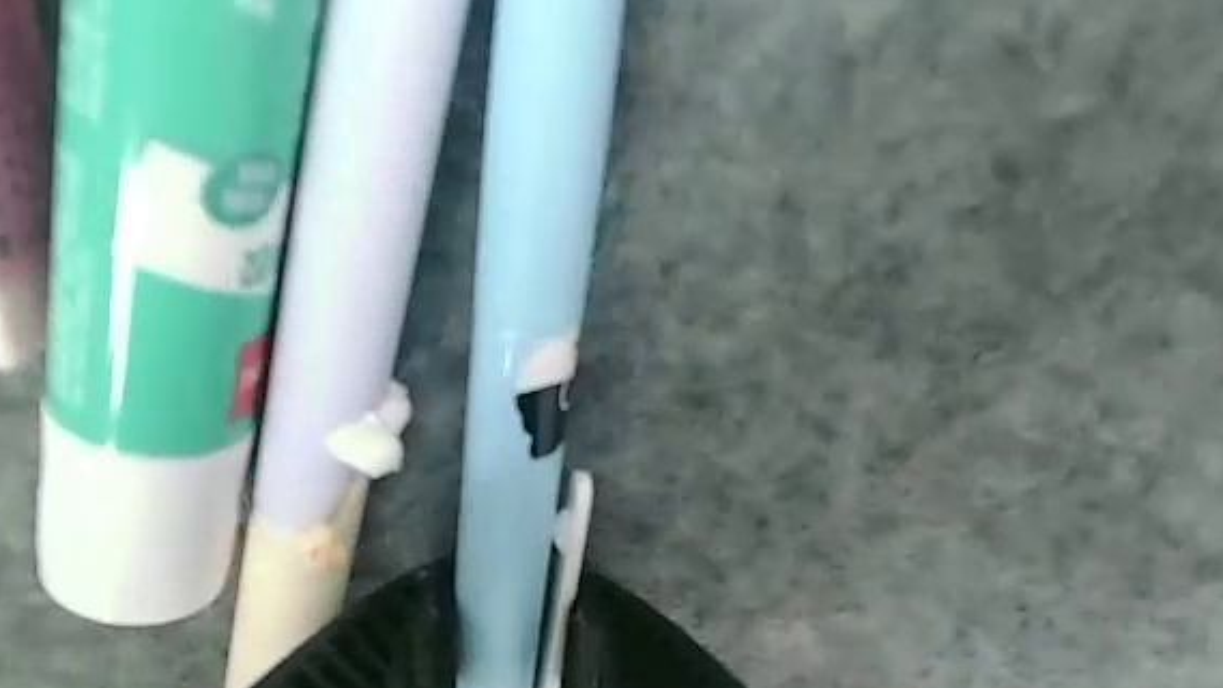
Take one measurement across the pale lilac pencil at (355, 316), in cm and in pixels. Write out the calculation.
Real span ~ 1.3 cm
Opposite edges: (283, 304), (404, 324)
Span in pixels = sqrt((404 - 283)**2 + (324 - 304)**2) = 123 px
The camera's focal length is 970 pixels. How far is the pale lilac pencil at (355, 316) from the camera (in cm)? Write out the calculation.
Distance = focal length * real span / span in pixels = 970 * 1.3 / 123 = 10.3 cm
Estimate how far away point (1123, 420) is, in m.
0.113
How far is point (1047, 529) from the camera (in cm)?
12.0
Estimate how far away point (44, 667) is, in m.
0.132
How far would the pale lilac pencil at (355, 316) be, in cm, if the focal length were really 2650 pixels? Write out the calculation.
Distance = focal length * real span / span in pixels = 2650 * 1.3 / 123 = 28.0 cm
